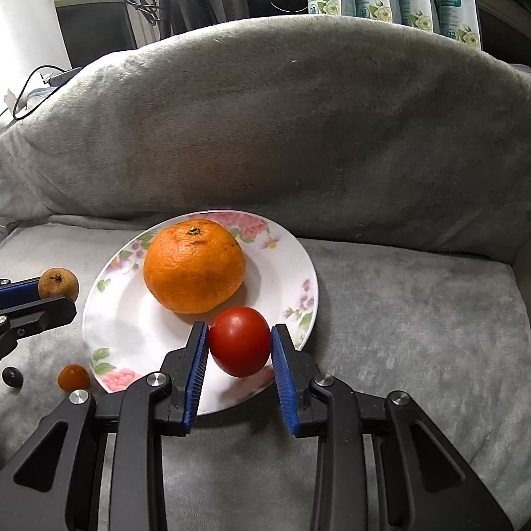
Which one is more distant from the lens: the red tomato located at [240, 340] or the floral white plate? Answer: the floral white plate
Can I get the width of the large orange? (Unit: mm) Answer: 70 mm
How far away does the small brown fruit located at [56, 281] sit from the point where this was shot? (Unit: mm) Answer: 129 mm
